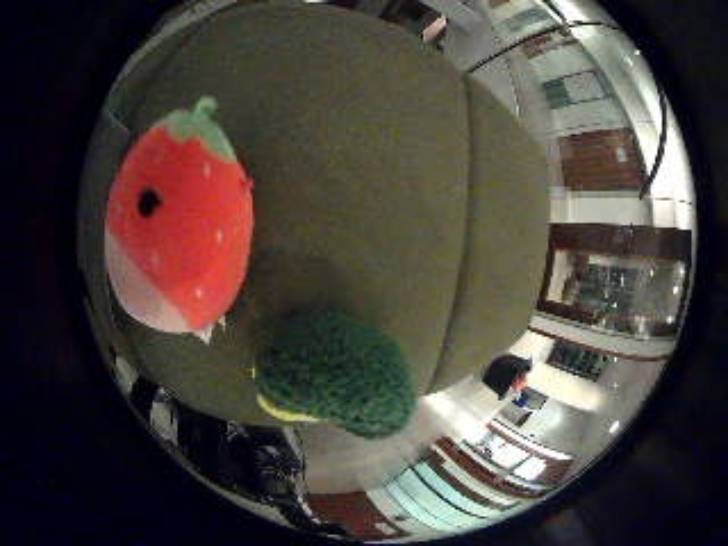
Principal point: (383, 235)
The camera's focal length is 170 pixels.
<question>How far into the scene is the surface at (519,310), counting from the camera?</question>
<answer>~40.6 centimetres</answer>
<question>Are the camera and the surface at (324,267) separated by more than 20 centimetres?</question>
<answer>nope</answer>
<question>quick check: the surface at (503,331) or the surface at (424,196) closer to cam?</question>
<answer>the surface at (424,196)</answer>
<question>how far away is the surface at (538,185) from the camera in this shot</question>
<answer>~42.2 centimetres</answer>
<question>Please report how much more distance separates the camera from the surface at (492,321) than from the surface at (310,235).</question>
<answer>~17.0 centimetres</answer>
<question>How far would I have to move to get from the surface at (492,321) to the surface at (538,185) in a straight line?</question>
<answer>~45.0 centimetres</answer>
